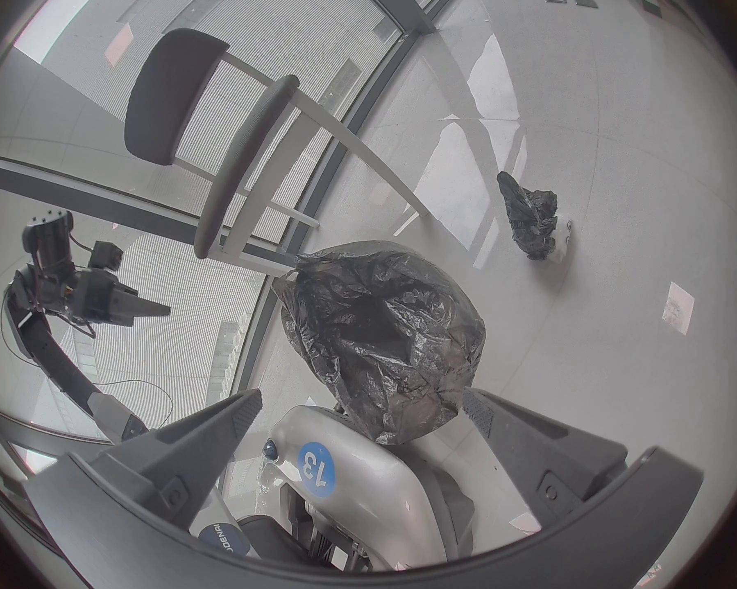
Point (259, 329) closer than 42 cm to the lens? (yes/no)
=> no
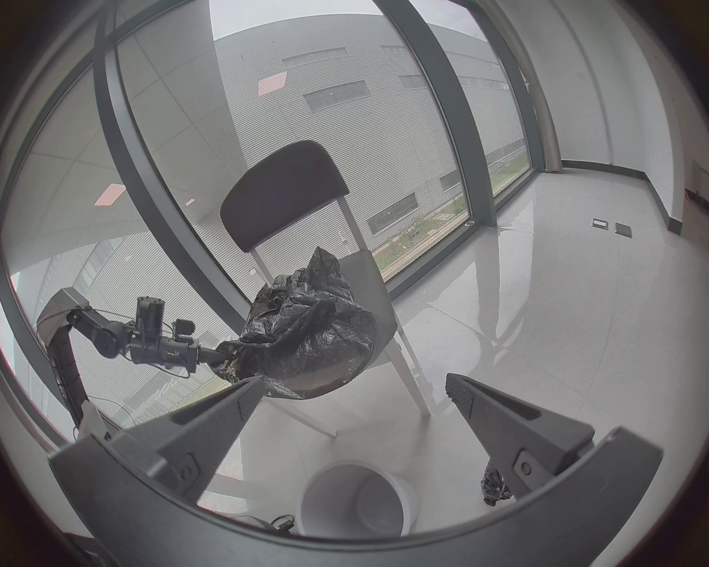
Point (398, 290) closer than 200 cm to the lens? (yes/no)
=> yes
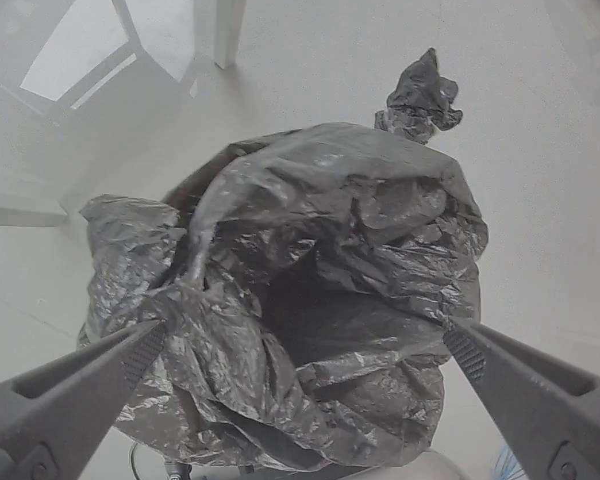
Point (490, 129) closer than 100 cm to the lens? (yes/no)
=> yes
